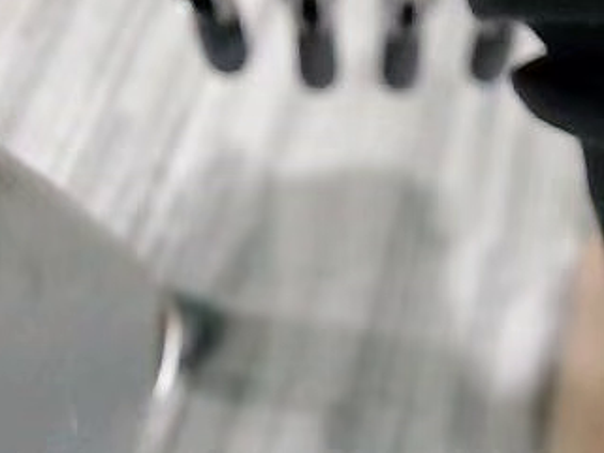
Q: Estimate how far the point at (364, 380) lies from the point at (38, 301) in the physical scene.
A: 36.0 centimetres
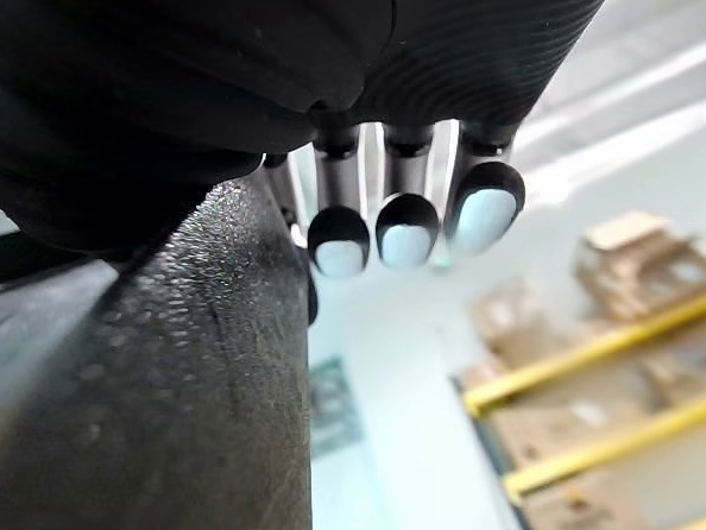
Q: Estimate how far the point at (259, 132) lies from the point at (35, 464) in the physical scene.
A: 5.2 centimetres
